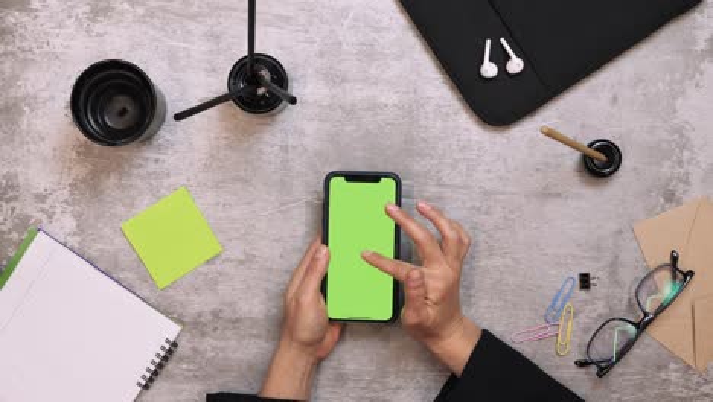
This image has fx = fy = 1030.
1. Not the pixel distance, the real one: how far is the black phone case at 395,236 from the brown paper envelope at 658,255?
Straight line: 26.3 centimeters.
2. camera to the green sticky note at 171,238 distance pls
Approximately 103.8 centimeters.
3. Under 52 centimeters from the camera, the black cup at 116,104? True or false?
False
